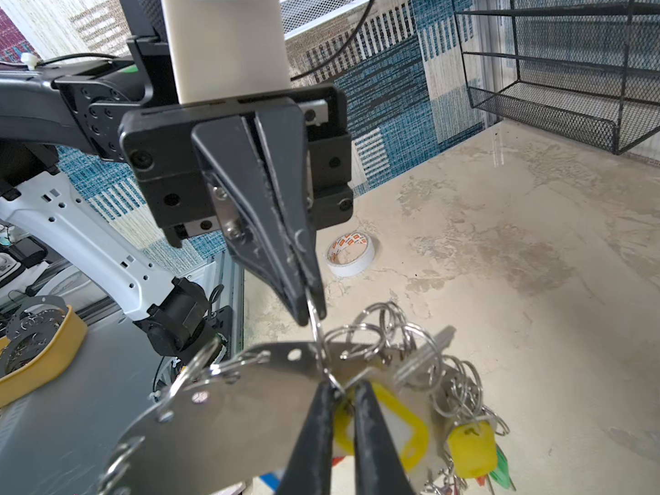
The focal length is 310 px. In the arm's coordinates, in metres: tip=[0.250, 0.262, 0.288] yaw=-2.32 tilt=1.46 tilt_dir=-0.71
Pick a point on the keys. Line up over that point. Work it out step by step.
Keys: at (405, 432)
Spot straight below the gripper: below the image
Gap right in the image: about 0.014 m
Gap up in the image: about 0.001 m
Image right, in the arm's axes = (cos(yaw), sin(yaw)) = (cos(-2.32), sin(-2.32)) = (-0.681, -0.732)
Image up, in the arm's axes = (-sin(yaw), cos(yaw)) = (0.732, -0.681)
Move = gap right * image right + gap up * image up = 0.014 * (-0.681, -0.732) + 0.001 * (0.732, -0.681) = (-0.009, -0.011) m
New position = tip + move = (0.250, 0.262) + (-0.009, -0.011) = (0.241, 0.251) m
Length of the move = sqrt((-0.009)^2 + (-0.011)^2) = 0.014 m
Already lined up (within 0.02 m)? 0.014 < 0.02, so yes
